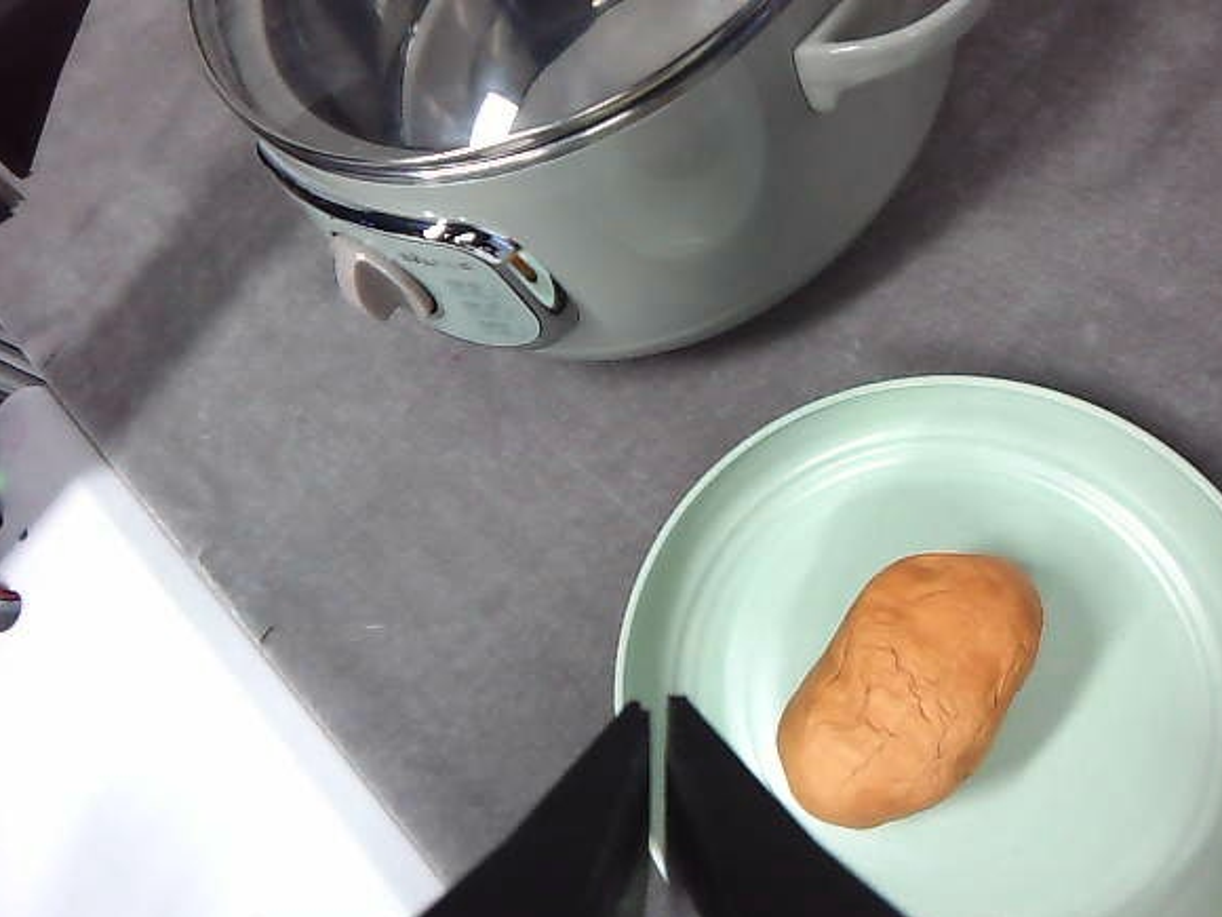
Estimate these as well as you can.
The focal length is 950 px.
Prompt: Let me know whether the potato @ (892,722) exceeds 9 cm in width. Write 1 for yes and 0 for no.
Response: 0

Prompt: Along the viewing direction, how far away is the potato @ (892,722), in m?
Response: 0.26 m

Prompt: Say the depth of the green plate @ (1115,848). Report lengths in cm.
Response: 28 cm

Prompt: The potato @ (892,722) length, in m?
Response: 0.09 m

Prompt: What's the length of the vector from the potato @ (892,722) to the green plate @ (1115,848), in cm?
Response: 8 cm

